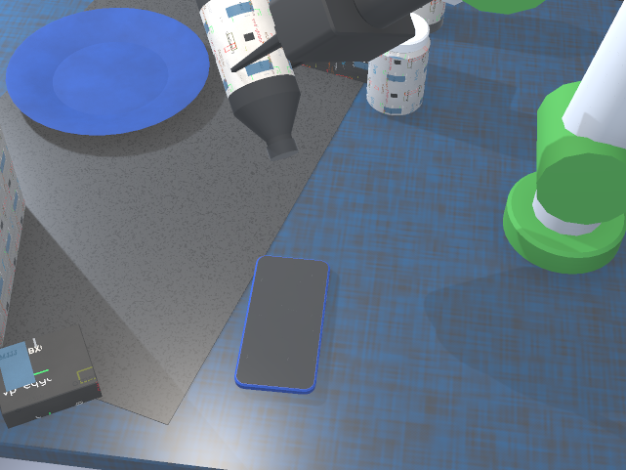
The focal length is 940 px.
The estimated depth of the phone seen at [283, 325] from the camera is 37.0 inches.
From the lens, the box seen at [43, 375] is about 34.5 inches away.
The scene depth at the point at [562, 91] is 37.5 inches.
Of the two, the jar seen at [400, 73] and the point at [375, 17], the farther is the jar seen at [400, 73].
